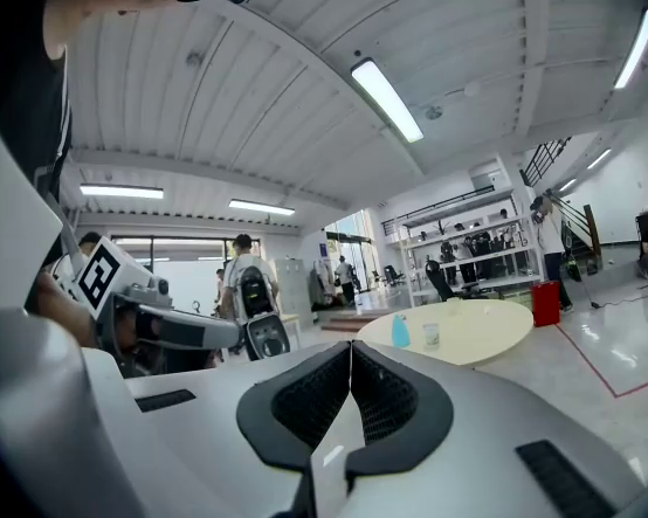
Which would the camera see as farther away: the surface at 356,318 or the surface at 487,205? surface at 356,318
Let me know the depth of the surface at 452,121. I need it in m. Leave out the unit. 1.65
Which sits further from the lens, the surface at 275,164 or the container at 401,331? surface at 275,164
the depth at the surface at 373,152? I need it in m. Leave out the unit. 2.39
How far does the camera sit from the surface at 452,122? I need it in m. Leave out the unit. 1.67
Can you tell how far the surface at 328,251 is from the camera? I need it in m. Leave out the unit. 5.67
